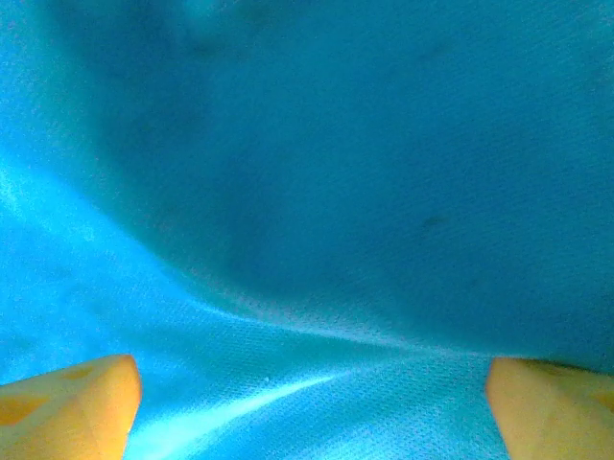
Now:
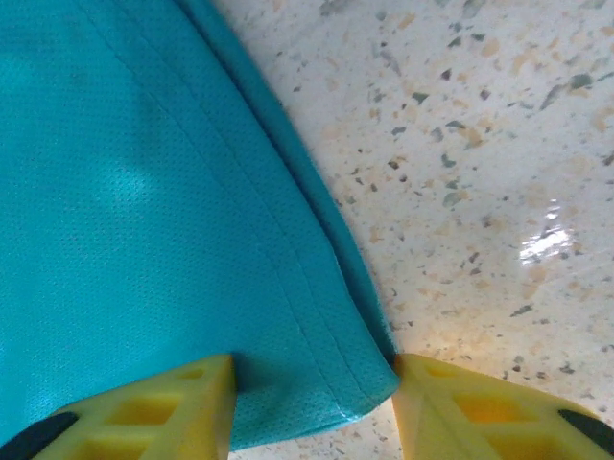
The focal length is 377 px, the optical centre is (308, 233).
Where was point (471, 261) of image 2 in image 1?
out of view
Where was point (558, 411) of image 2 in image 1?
on the gripper
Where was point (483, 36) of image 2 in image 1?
out of view
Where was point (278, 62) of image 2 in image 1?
out of view
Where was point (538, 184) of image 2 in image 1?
out of view
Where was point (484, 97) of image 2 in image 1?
out of view
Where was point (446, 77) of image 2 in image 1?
out of view
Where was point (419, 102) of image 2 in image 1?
out of view
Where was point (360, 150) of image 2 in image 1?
out of view
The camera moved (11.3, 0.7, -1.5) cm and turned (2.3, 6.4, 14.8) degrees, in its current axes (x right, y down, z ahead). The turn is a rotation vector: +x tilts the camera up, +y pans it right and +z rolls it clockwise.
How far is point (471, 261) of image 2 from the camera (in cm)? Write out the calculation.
Match in image 1: out of view, so can't triangulate
Depth by eye ~ 7.9 cm
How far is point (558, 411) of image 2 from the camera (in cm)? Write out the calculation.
Match in image 1: it moves with the camera, so can't triangulate
Depth by eye ~ 6.3 cm
